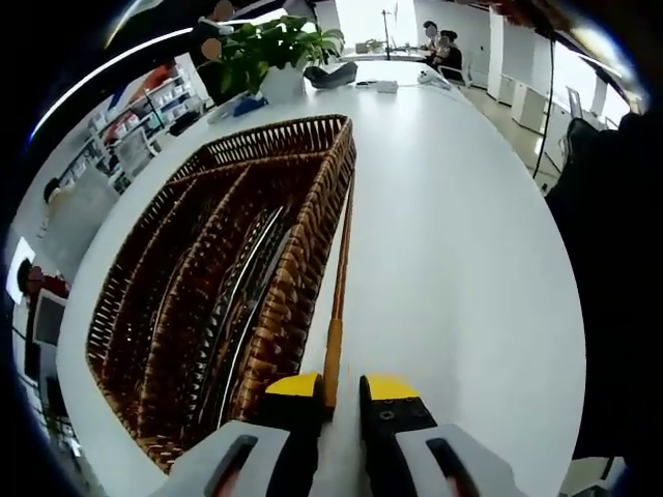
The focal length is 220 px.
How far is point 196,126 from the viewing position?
64.7cm

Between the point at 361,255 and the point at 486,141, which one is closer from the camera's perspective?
the point at 361,255

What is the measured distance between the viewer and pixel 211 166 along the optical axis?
0.925 feet

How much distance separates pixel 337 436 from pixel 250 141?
13.47 inches

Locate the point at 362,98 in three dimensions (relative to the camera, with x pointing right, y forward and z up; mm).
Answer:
(42, 396, 394)

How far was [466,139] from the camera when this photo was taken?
0.831 feet

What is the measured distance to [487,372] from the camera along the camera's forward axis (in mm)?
107

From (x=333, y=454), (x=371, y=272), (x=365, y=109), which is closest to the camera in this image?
(x=333, y=454)

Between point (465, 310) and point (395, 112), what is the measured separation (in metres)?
0.375

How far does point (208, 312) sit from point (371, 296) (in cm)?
12.5

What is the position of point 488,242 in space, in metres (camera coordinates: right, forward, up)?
(0.123, 0.156, 0.021)

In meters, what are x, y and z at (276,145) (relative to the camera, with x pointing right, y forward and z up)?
(-0.092, 0.253, 0.166)

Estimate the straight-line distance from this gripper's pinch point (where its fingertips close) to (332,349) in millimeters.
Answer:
5

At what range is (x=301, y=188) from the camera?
192 millimetres

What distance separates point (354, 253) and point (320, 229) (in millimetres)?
36

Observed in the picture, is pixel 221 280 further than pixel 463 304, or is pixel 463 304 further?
pixel 221 280

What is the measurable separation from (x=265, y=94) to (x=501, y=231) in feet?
2.332

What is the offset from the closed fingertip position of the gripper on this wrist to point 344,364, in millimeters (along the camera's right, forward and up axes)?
(3, 2, -10)

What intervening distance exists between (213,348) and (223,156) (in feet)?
0.954

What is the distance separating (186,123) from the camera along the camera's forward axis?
1.092 meters

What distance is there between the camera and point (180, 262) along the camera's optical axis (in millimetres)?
182

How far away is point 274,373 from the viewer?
0.311 feet

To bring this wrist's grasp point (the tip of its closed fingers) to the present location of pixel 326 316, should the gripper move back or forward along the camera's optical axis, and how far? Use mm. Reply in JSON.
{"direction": "forward", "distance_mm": 20}

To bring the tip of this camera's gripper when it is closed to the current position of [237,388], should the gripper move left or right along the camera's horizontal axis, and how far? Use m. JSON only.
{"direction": "left", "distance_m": 0.068}

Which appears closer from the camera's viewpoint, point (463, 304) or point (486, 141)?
point (463, 304)

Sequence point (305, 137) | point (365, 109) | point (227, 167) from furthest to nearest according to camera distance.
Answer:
point (365, 109) → point (305, 137) → point (227, 167)

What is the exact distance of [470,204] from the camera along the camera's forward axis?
18.1cm
